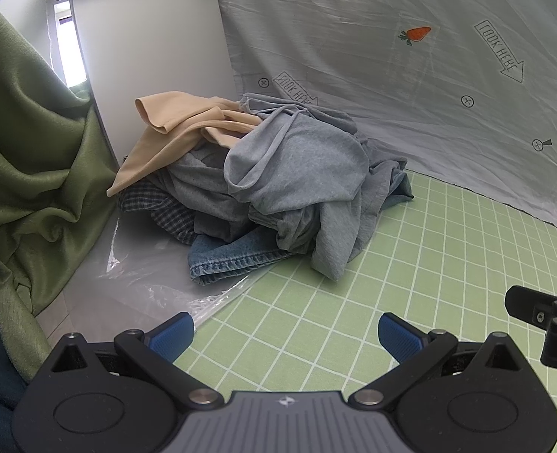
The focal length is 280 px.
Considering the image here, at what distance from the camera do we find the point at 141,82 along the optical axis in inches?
18.38

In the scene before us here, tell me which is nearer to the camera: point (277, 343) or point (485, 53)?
point (277, 343)

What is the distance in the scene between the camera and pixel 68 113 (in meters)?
0.343

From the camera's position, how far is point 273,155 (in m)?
0.335

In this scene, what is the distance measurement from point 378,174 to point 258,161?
0.782 feet

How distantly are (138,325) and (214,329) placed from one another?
0.102 meters

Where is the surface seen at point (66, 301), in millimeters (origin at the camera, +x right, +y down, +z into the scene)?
(-340, 110, 341)

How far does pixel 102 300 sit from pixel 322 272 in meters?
0.312

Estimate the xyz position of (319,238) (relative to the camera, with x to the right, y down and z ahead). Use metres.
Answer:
(0.048, 0.014, 0.326)

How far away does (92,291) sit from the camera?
350 mm

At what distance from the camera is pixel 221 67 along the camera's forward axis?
2.091 ft

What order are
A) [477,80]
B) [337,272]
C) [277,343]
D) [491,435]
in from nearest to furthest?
[491,435] → [277,343] → [337,272] → [477,80]

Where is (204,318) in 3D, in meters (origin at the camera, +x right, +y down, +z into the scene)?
(-0.089, 0.108, 0.313)

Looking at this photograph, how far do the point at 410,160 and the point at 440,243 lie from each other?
26.5 centimetres

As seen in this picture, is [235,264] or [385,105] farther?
[385,105]

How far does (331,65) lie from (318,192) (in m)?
0.433

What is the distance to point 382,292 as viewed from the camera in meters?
0.331

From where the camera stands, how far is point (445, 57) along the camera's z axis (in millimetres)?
418

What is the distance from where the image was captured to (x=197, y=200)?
365 mm

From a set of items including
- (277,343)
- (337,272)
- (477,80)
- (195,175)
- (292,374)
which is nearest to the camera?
(292,374)

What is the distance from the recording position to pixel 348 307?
319 millimetres

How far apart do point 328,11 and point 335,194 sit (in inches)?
17.71
